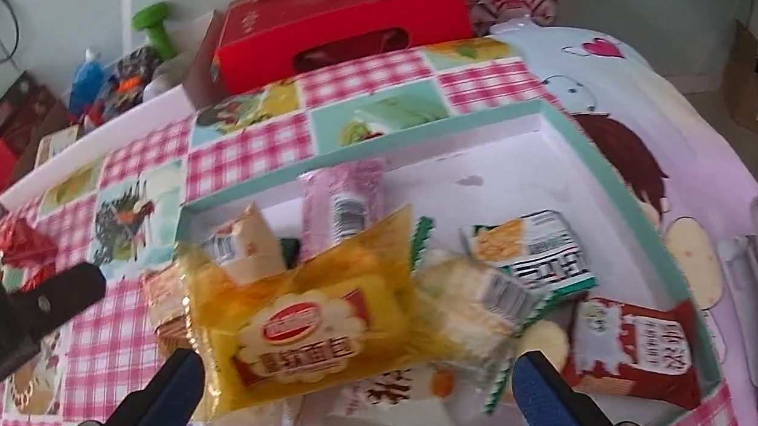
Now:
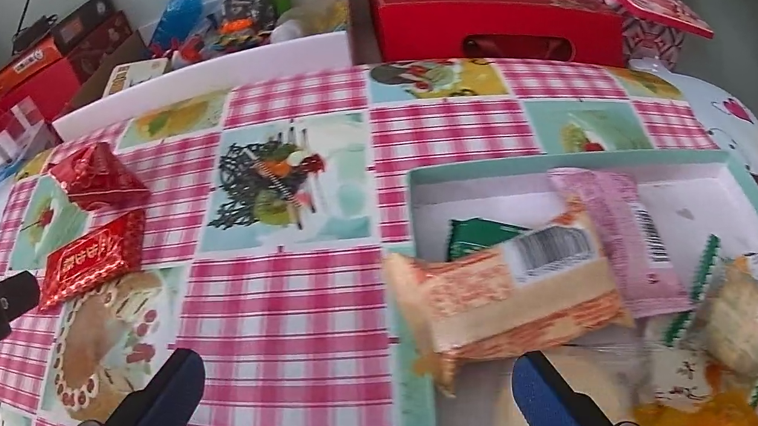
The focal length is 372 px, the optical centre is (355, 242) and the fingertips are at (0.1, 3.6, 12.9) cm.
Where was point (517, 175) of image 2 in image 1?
[274, 187]
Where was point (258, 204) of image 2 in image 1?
[115, 246]
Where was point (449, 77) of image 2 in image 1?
[254, 107]
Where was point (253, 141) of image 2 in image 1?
[115, 197]
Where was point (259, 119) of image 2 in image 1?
[120, 178]
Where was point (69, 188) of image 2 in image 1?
[4, 255]
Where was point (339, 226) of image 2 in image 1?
[158, 253]
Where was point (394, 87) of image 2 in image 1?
[209, 129]
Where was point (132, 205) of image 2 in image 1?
[48, 259]
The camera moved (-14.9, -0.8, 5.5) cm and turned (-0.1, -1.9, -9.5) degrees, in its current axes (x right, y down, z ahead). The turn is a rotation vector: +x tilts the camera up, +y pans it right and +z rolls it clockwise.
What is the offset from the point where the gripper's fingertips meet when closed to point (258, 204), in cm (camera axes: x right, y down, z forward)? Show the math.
Match in image 1: (115, 246)
Lens distortion: too large to triangulate
Depth: about 25.5 cm
Right of the camera: about -6.8 cm
Down from the camera: about -2.7 cm
Offset = (right, down, depth) - fingertips = (-6.8, -2.7, 25.5) - (0.1, 3.6, 12.9) = (-6.9, -6.3, 12.6) cm
Would the fingertips close on that exact spot? no
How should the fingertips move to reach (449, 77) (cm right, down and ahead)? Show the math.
Match in image 1: (254, 107)
Lens distortion: too large to triangulate
Depth: about 29.7 cm
Right of the camera: about 8.3 cm
Down from the camera: about -14.5 cm
Offset = (right, down, depth) - fingertips = (8.3, -14.5, 29.7) - (0.1, 3.6, 12.9) = (8.2, -18.1, 16.8) cm
Would the fingertips close on that exact spot? no
